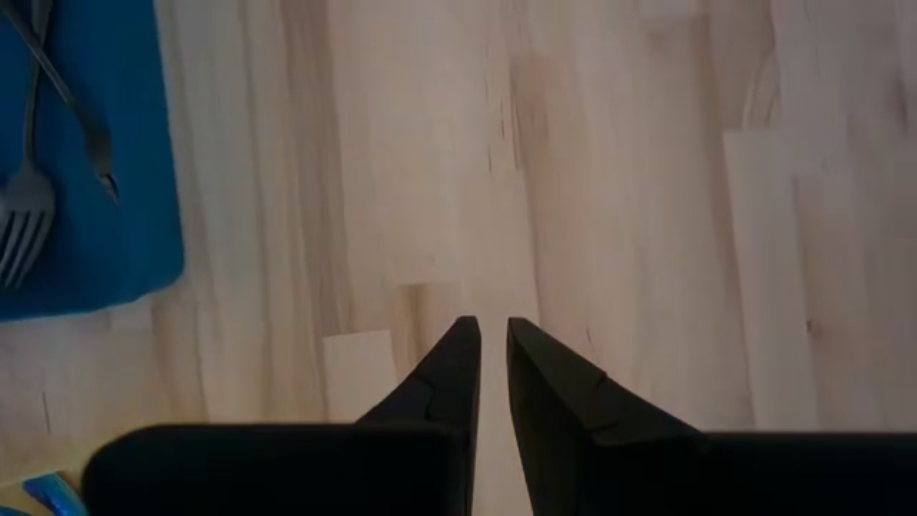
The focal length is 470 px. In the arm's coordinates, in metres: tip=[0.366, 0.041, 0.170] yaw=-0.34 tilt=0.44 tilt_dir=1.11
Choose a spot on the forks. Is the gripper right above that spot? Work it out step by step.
Forks: at (36, 172)
Going straight down, the gripper lands at: (463, 319)
Offset right in the picture ≈ -0.244 m
Offset up in the picture ≈ 0.086 m
Picture right, in the arm's axes = (cos(yaw), sin(yaw)) = (cos(-0.34), sin(-0.34)) = (0.943, -0.333)
Picture up, in the arm's axes = (-sin(yaw), cos(yaw)) = (0.333, 0.943)
Move = offset right × picture right + offset up × picture up = -0.244 × (0.943, -0.333) + 0.086 × (0.333, 0.943) = (-0.201, 0.162) m
Goal = tip + move = (0.366, 0.041) + (-0.201, 0.162) = (0.165, 0.203) m
Length of the move = √((-0.201)² + 0.162²) = 0.258 m
Lined up (within 0.02 m)? 0.258 ≥ 0.02, so no
